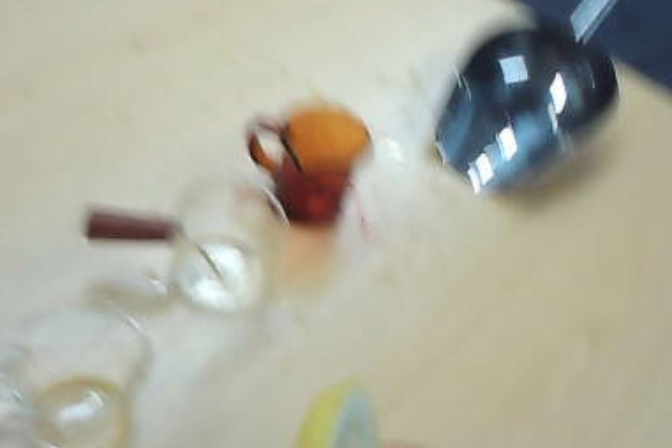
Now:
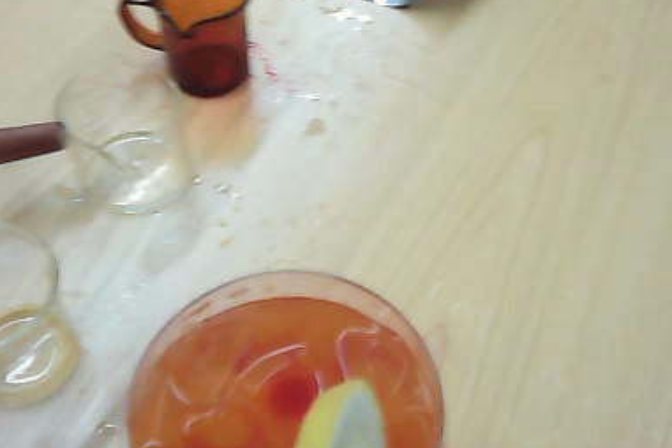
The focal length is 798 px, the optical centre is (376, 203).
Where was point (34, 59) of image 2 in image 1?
[156, 151]
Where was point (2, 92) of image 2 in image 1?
[121, 173]
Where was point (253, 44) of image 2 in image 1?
[351, 189]
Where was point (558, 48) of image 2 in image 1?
[621, 265]
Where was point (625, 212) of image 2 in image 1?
[658, 439]
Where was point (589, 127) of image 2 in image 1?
[638, 348]
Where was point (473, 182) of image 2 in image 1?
[522, 370]
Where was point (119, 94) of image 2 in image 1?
[227, 203]
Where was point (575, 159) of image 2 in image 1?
[620, 374]
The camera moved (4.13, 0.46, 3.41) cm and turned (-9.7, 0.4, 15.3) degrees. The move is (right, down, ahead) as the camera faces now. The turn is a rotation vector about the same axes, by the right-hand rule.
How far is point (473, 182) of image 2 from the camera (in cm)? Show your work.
Match in image 1: (522, 370)
Lens distortion: small
With the camera's turn undone = (522, 370) rotated by (9.7, -0.4, -15.3) degrees = (534, 191)
Shift in x = 534 - 473 = 61 px
Pixels from centre = 534 - 376 = 158 px
Depth = (focal length · move right - pixels from centre · move ahead) / shift = (798 · 4.13 - 158 · 3.41) / 61 = (3295.74 - 538.78) / 61 = 2756.96 / 61 = 45.2 cm
